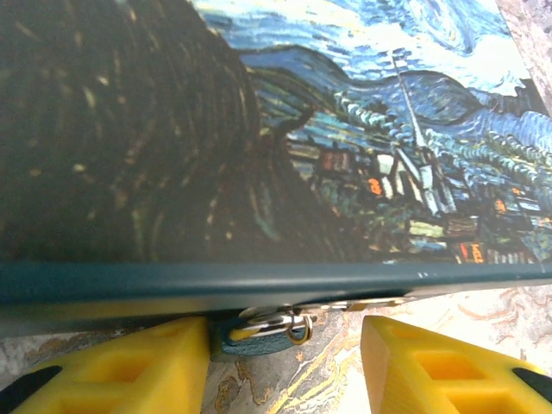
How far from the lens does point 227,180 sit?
4.0 cm

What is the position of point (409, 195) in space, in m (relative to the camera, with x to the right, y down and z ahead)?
(0.021, -0.002, 0.054)

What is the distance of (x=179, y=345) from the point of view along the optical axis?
72mm

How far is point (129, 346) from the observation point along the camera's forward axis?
0.236ft

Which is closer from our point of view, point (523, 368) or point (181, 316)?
point (523, 368)

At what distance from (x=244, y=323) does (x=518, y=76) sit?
107mm

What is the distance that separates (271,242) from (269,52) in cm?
2.9

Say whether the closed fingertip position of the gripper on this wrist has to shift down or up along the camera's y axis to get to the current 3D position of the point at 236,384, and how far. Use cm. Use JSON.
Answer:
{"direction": "down", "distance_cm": 1.9}

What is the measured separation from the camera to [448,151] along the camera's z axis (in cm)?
6.5

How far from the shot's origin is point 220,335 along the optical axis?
0.09 meters

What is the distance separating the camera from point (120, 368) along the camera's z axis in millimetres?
71

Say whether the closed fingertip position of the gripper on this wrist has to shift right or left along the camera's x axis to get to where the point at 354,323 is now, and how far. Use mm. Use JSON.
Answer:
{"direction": "right", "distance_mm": 28}

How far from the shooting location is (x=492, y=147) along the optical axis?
0.08 meters

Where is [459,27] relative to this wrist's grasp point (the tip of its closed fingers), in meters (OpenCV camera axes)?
(0.049, -0.085, 0.000)

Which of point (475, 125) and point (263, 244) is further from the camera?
point (475, 125)

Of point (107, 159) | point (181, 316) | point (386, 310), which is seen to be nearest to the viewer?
point (107, 159)

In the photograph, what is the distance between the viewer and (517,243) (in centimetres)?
6.4

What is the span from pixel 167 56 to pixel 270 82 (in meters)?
0.01

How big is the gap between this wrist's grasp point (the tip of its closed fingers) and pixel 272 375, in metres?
0.03

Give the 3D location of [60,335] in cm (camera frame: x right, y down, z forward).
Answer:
(-5.6, 3.3, 8.6)

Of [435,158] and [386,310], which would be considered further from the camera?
[386,310]

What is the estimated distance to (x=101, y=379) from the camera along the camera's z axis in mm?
66

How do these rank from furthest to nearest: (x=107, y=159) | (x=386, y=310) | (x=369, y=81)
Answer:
(x=386, y=310) → (x=369, y=81) → (x=107, y=159)

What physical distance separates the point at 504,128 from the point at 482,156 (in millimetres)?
20

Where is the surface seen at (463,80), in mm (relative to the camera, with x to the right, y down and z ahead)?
(44, -31, 81)

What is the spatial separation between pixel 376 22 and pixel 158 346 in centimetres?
8.3

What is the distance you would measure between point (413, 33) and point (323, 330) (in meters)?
0.10
